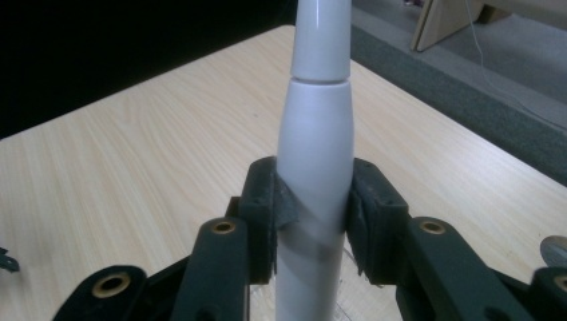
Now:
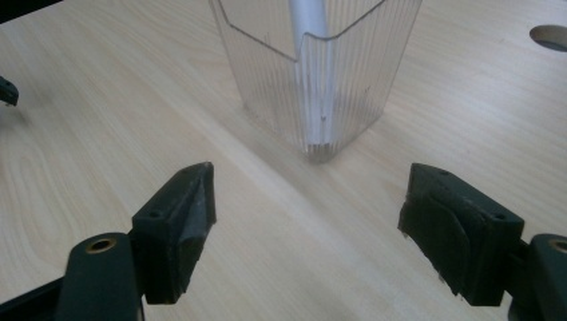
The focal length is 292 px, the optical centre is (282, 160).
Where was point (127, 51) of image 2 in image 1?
[132, 196]
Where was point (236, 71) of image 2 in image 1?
hidden
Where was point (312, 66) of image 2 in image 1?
out of view
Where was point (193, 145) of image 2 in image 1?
out of view
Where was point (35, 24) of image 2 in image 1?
[53, 139]
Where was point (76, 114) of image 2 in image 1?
[72, 283]
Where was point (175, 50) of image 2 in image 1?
[178, 204]
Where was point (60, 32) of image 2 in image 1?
[74, 155]
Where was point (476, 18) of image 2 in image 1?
[487, 210]
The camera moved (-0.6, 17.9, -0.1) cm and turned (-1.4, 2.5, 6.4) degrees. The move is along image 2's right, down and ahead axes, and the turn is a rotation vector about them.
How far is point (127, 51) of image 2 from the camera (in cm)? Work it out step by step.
In image 1: (132, 196)
Lens distortion: small
Without the rotation = (132, 196) rotated by (1.4, -2.5, -6.4) degrees = (121, 207)
Shift in y = 207 − 51 = 156 px
Pixels from centre = 207 − 160 = 47 px
Depth = (focal length × move down − pixels from centre × move ahead) ÷ shift = (292 × 17.9 − 47 × (-0.1)) ÷ 156 = (5226.8 − (-4.7)) ÷ 156 = 5231.5 ÷ 156 = 33.5 cm
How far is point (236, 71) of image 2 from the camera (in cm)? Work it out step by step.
In image 1: hidden, so can't triangulate
Depth by eye ≈ 22.5 cm
